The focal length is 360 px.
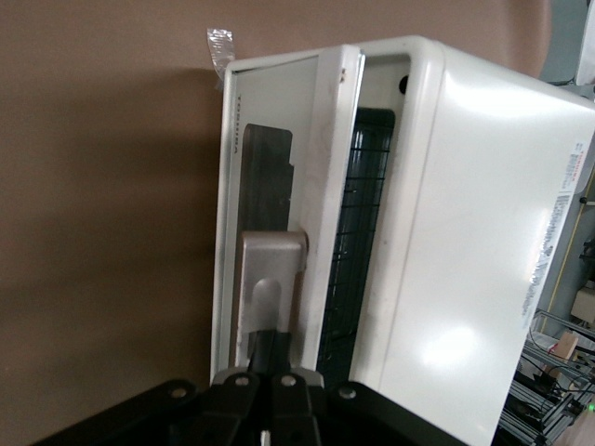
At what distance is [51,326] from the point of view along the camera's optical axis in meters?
0.27

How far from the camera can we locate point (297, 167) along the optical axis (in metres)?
0.19

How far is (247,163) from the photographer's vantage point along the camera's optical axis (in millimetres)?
253

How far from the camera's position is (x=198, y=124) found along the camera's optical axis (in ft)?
0.97

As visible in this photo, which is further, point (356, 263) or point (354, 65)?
point (356, 263)

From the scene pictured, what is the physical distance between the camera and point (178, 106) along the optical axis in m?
0.28

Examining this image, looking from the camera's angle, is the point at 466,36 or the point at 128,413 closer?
the point at 128,413

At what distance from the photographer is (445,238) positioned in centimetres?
17.3

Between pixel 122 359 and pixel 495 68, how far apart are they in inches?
13.57

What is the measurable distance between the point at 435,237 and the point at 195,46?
0.768 ft

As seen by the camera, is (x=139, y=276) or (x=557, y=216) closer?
(x=557, y=216)

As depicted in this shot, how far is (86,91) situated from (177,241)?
13.2 centimetres

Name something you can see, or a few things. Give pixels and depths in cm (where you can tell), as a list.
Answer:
- wire rack [358,233]
- silver bar handle [271,269]: 14.2 cm
- oven [465,233]: 18.3 cm

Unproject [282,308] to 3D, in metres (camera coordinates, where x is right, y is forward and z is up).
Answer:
(-0.008, 0.147, -0.035)

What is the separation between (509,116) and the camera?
0.18 meters

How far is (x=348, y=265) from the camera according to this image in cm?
22.5

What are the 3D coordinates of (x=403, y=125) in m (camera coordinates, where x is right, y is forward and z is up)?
(0.040, 0.140, 0.038)

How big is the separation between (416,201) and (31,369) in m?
0.31
